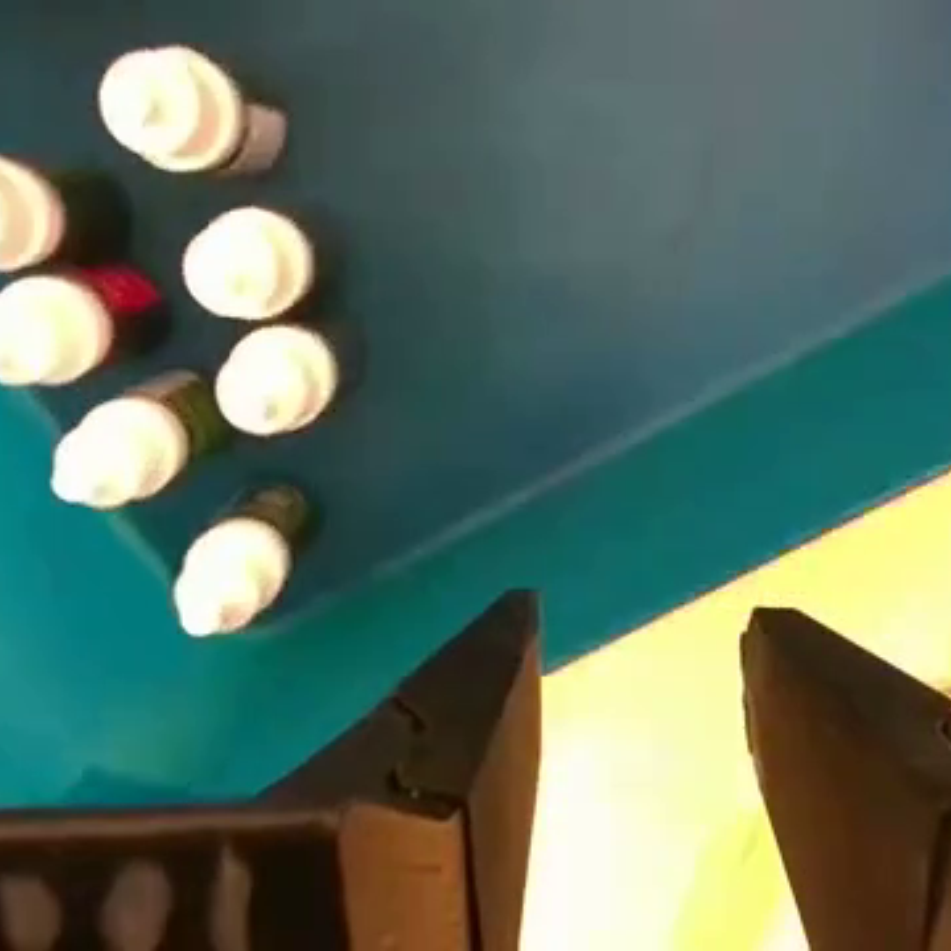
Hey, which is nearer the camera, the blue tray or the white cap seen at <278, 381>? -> white cap
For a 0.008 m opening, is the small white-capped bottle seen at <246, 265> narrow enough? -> No
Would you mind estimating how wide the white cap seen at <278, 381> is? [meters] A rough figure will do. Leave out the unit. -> 0.02
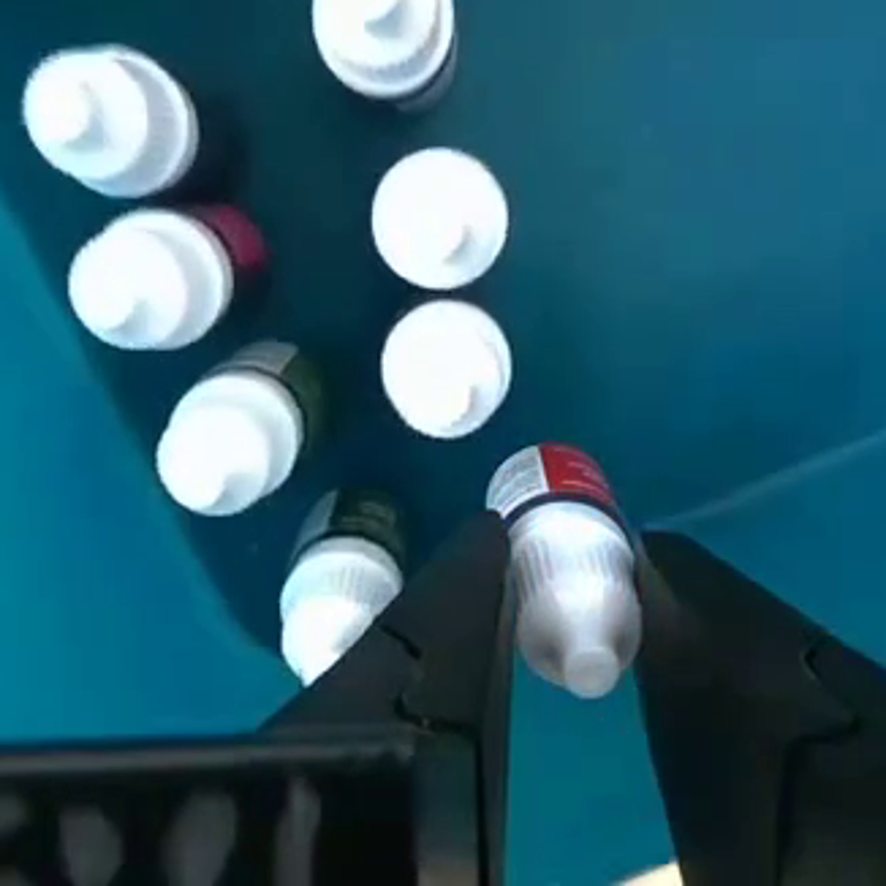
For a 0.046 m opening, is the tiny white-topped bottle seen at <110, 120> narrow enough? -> Yes
